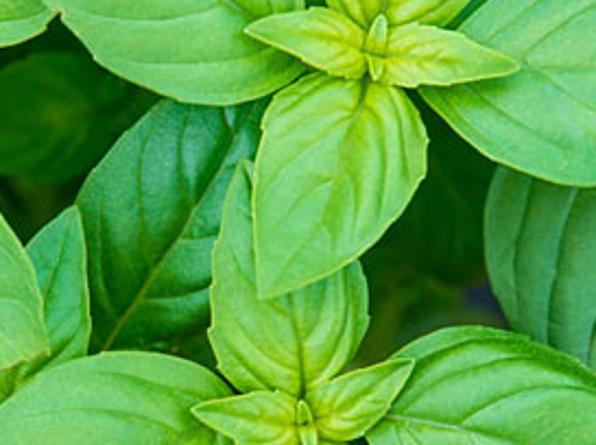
* **the small leaf at pixel (330, 177) actual length:** 0.039 metres.
* **the small leaf at pixel (330, 177) z distance from camera:** 0.334 metres.
* **the small leaf at pixel (330, 177) width across:** 0.025 metres.
